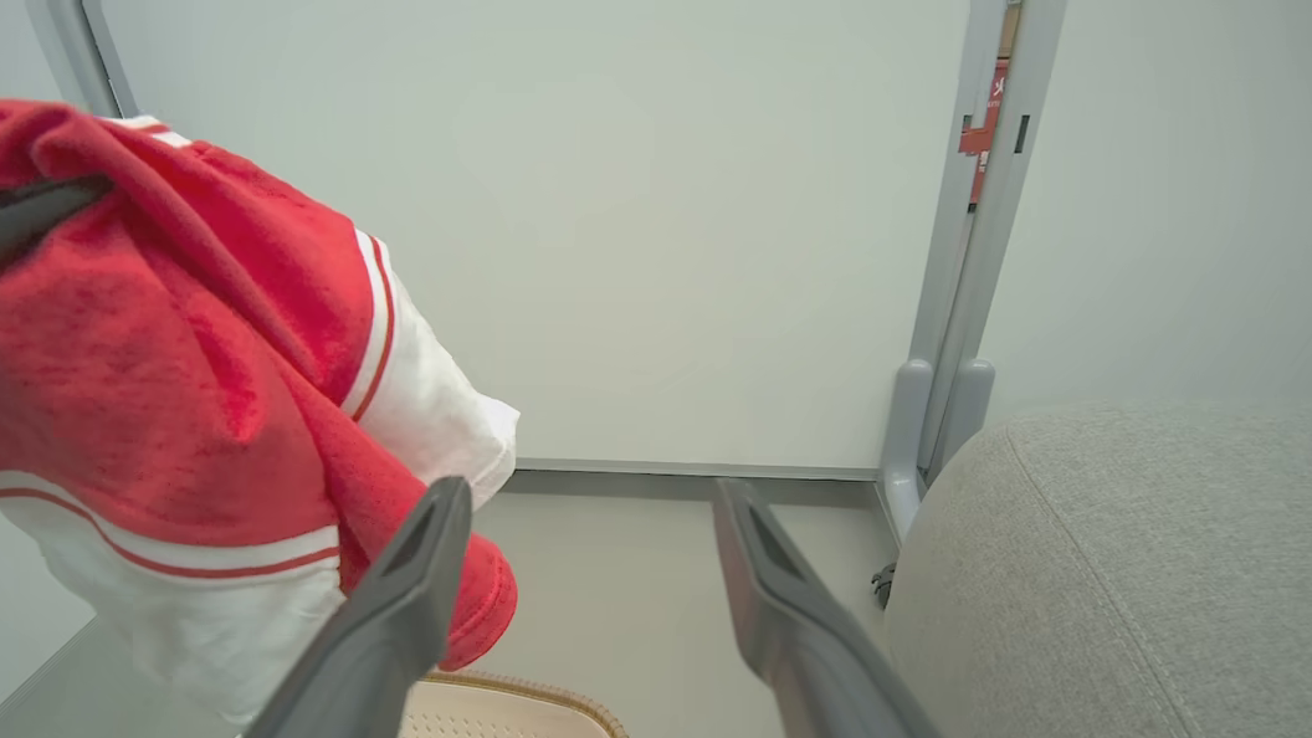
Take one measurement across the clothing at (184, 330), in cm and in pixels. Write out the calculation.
Physical size: about 12.9 cm
Endpoints: (8, 516), (309, 200)
Apparent size = sqrt((309 - 8)^2 + (516 - 200)^2) = 436 px
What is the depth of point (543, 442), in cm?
89.6
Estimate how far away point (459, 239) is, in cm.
76.2
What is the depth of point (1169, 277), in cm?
61.7
